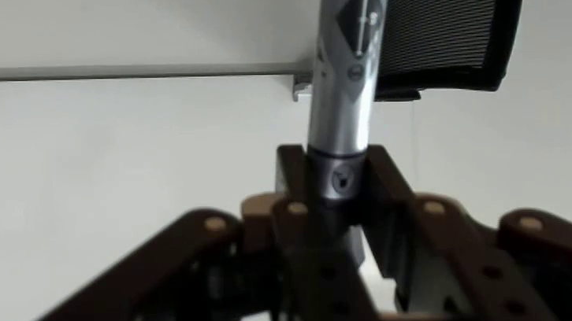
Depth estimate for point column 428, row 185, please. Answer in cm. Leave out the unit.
140.2
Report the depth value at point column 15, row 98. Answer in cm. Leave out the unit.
111.1
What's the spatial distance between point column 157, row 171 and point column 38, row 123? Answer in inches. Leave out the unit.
10.4
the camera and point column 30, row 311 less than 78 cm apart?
No.
